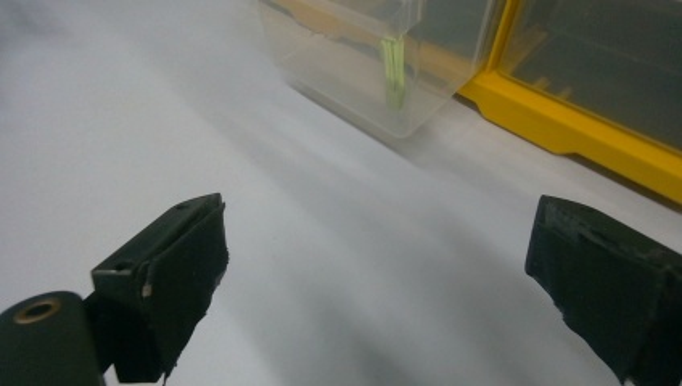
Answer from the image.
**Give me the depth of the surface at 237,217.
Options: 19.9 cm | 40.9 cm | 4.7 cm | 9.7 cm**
19.9 cm

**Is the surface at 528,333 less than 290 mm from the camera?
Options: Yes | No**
Yes

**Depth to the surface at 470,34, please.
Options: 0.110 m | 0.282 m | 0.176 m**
0.176 m

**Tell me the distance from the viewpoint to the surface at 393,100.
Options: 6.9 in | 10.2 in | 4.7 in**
6.9 in

